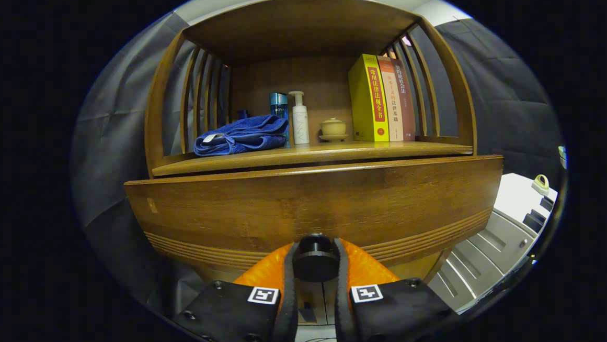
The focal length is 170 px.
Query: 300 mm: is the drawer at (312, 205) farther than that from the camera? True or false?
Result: false
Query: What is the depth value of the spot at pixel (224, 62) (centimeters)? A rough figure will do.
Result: 44 cm
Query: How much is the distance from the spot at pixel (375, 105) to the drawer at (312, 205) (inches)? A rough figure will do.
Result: 13 in
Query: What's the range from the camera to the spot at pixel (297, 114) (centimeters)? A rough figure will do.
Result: 47 cm
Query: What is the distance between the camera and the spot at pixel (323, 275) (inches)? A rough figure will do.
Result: 4 in
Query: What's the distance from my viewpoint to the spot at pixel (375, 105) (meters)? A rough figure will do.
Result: 0.35 m
